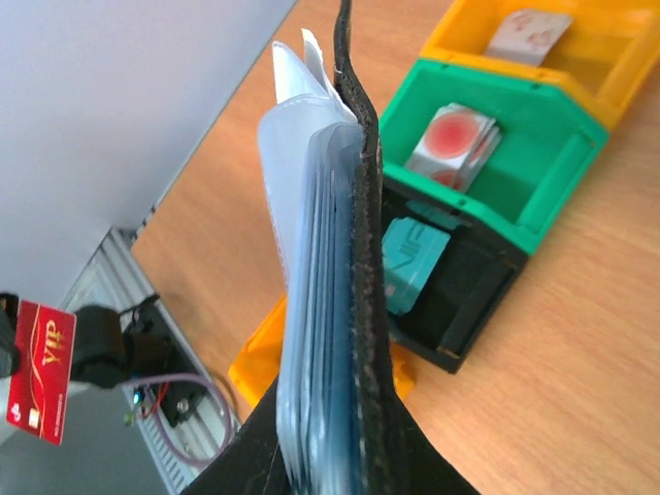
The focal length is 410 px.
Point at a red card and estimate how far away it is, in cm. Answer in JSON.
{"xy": [44, 329], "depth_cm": 26.1}
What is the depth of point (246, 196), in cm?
59.1
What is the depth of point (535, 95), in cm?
32.9
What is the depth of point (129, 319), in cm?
63.9
